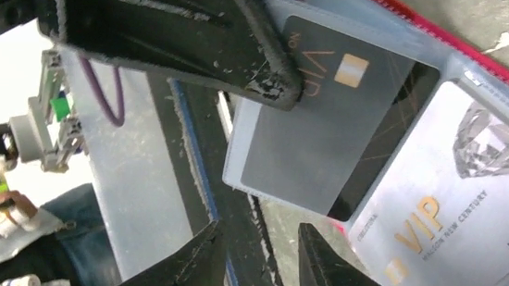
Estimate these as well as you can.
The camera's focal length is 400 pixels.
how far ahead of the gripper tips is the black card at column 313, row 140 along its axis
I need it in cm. About 3.4 centimetres
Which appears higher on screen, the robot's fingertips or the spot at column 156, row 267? The robot's fingertips
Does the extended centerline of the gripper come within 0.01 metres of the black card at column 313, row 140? No
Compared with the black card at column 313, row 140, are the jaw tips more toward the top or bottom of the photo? Bottom
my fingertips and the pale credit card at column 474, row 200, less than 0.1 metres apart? Yes
